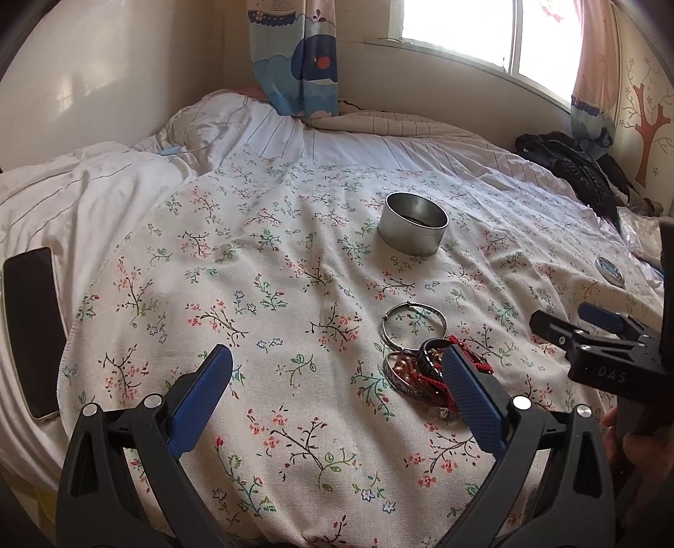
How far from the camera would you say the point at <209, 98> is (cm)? 64.0cm
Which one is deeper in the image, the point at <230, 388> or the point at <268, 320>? The point at <268, 320>
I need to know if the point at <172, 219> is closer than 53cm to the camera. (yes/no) Yes
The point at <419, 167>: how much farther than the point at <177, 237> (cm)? 37.2cm
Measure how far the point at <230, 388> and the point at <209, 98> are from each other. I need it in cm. 88.3cm
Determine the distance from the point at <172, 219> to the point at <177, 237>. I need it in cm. 3.1cm
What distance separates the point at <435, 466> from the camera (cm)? 12.6cm
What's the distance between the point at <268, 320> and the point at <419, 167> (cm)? 62.3cm
